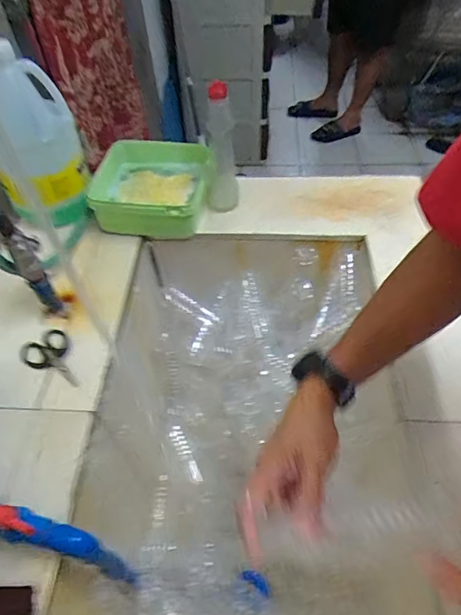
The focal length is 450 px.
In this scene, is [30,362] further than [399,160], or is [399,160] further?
[399,160]

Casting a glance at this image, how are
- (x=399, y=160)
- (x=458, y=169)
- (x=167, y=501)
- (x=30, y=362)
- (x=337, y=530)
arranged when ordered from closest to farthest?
(x=458, y=169), (x=337, y=530), (x=30, y=362), (x=167, y=501), (x=399, y=160)

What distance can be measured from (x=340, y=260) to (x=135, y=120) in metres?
1.039

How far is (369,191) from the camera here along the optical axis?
2.808ft

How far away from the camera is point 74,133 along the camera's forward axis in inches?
32.70

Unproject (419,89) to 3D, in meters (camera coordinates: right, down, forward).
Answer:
(1.051, -1.212, 2.508)

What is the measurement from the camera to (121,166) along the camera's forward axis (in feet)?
2.874

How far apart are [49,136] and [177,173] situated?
233 mm

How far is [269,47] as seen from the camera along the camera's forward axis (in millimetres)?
2511

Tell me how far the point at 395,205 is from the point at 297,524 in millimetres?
609

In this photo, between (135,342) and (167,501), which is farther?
(135,342)

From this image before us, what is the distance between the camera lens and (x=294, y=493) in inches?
16.60

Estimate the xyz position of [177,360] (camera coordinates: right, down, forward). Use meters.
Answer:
(-0.105, 0.107, 0.903)

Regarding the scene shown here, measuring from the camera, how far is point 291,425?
44.0 centimetres

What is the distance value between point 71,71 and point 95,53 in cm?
17.5

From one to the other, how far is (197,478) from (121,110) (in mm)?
1090

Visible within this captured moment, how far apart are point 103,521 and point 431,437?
0.553m

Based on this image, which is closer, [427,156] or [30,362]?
[30,362]

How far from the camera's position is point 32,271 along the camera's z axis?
62.2cm

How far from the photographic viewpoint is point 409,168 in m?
2.368

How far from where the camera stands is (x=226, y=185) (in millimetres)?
893

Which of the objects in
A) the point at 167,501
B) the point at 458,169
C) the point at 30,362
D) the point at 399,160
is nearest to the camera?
the point at 458,169

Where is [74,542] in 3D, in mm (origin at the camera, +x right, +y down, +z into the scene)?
(-162, 245, 469)
